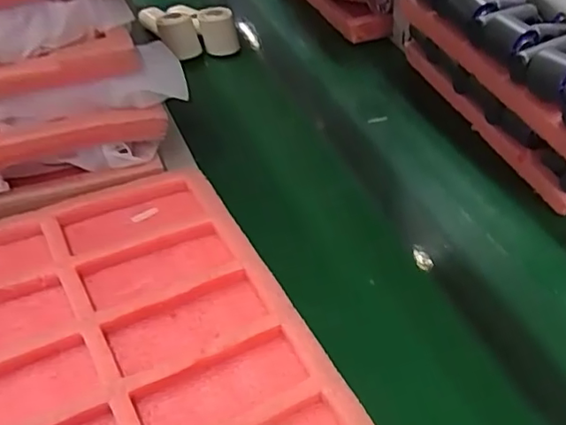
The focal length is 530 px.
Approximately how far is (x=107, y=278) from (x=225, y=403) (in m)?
0.203

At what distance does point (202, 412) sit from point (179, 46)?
65.0cm

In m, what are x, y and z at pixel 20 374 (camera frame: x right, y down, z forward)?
(-0.221, 0.145, 0.516)

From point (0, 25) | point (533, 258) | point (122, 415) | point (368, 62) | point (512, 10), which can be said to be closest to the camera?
point (122, 415)

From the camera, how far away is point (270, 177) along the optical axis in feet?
2.590

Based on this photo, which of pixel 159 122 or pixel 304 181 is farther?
pixel 304 181

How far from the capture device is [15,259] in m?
0.642

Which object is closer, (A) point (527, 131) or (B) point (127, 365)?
(B) point (127, 365)

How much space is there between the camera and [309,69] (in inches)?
46.47

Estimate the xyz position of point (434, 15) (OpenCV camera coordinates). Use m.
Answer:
(0.229, -0.287, 0.821)

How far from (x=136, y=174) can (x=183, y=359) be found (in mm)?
272

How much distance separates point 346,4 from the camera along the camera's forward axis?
107.3 centimetres

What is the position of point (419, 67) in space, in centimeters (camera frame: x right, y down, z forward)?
(23.1, -23.6, 91.1)

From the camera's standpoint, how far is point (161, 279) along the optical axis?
1.934 feet

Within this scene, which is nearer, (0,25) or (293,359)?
(293,359)

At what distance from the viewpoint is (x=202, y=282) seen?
0.556 metres

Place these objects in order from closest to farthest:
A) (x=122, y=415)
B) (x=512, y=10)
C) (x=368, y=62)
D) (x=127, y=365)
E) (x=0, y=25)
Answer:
(x=122, y=415)
(x=127, y=365)
(x=0, y=25)
(x=512, y=10)
(x=368, y=62)

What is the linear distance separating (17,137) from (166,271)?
0.203 m

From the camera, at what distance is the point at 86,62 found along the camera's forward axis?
636mm

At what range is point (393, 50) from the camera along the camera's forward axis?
108.8 centimetres

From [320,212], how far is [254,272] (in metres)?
0.237

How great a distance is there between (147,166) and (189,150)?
0.262ft

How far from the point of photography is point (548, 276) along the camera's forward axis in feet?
2.181
